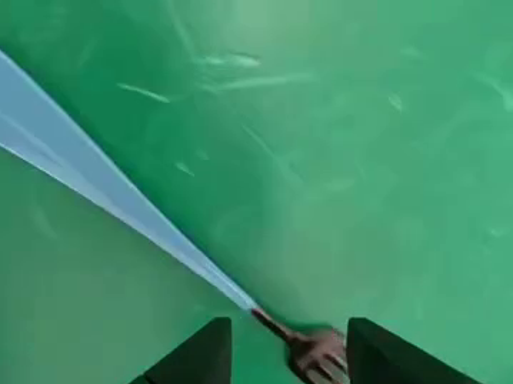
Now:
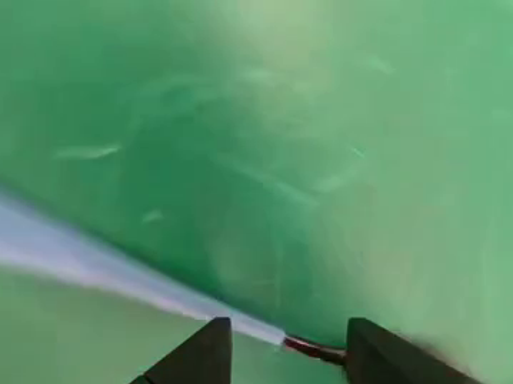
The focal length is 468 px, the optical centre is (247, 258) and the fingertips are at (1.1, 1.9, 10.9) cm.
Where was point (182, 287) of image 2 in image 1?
[182, 236]
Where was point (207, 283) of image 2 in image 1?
[201, 236]
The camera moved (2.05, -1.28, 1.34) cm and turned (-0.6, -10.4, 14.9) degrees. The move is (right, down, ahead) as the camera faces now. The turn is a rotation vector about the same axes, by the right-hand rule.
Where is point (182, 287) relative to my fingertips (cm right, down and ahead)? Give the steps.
Match in image 1: (182, 236)
Lens distortion: small
Corrected for the turn = (182, 236) rotated by (0.6, 10.4, -14.9) degrees = (262, 238)
Disparity in x = 262 - 182 = 80 px
Pixels from centre = 262 - 247 = 15 px
Depth = (focal length * move right - pixels from centre * move ahead) / disparity = (468 * 2.05 - 15 * 1.34) / 80 = (959.4 - 20.1) / 80 = 939.3 / 80 = 11.7 cm
Right of the camera = (x - centre x) * depth / focal length = (182 - 247) * 11.7 / 468 = -1.6 cm
Down from the camera = (y - centre y) * depth / focal length = (287 - 258) * 11.7 / 468 = 0.7 cm
Offset = (right, down, depth) - fingertips = (-1.6, 0.7, 11.7) - (1.1, 1.9, 10.9) = (-2.7, -1.2, 0.8) cm
Between the fingers? maybe
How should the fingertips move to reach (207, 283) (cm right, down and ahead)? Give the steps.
Match in image 1: (201, 236)
Lens distortion: small
Corrected for the turn = (201, 236) rotated by (0.6, 10.4, -14.9) degrees = (280, 233)
Disparity in x = 280 - 207 = 73 px
Pixels from centre = 280 - 247 = 33 px
Depth = (focal length * move right - pixels from centre * move ahead) / disparity = (468 * 2.05 - 33 * 1.34) / 73 = (959.4 - 44.22) / 73 = 915.18 / 73 = 12.5 cm
Right of the camera = (x - centre x) * depth / focal length = (207 - 247) * 12.5 / 468 = -1.1 cm
Down from the camera = (y - centre y) * depth / focal length = (283 - 258) * 12.5 / 468 = 0.7 cm
Offset = (right, down, depth) - fingertips = (-1.1, 0.7, 12.5) - (1.1, 1.9, 10.9) = (-2.2, -1.2, 1.6) cm
Between the fingers? no
